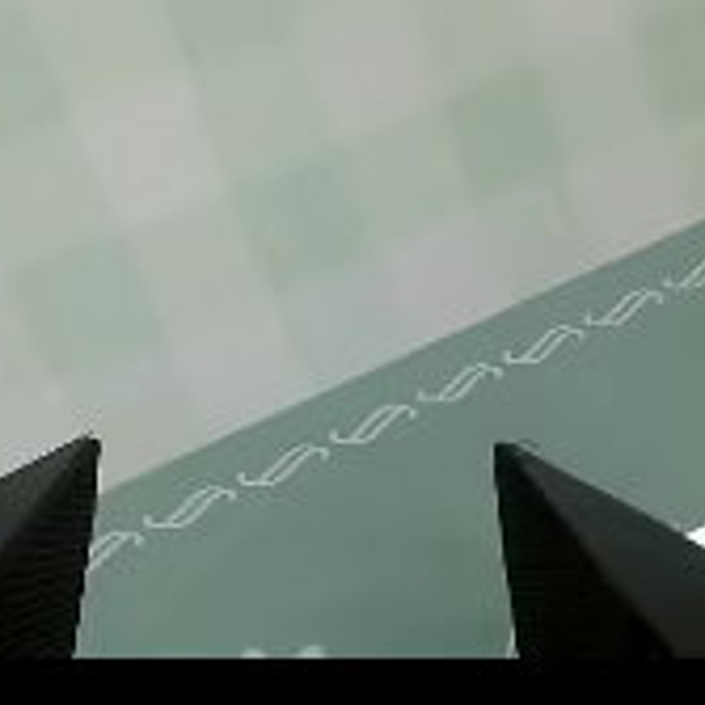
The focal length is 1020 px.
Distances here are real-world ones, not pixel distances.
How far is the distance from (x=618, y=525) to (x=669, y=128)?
0.311 meters

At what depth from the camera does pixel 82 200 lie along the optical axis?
31.5cm

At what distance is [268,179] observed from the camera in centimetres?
33.3

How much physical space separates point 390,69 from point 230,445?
13.8 centimetres

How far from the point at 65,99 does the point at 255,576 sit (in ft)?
0.557

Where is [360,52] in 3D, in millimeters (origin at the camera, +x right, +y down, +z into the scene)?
(3, -100, 337)

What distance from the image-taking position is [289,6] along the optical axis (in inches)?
12.90

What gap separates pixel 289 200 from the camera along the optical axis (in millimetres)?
336

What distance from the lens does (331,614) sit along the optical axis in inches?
14.13

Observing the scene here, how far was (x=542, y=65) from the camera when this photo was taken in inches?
14.10

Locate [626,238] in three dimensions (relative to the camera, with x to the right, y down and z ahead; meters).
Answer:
(0.101, -0.042, 0.376)

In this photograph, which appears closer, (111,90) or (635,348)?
(111,90)

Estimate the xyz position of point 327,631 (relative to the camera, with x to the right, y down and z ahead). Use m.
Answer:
(-0.009, 0.098, 0.359)

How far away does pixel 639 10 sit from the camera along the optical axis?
1.205 feet

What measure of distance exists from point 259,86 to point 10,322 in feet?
0.362

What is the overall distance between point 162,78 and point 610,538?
0.858 ft

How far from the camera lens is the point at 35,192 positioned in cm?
31.1

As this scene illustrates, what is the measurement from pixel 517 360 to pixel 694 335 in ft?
0.241

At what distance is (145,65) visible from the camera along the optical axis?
0.316m
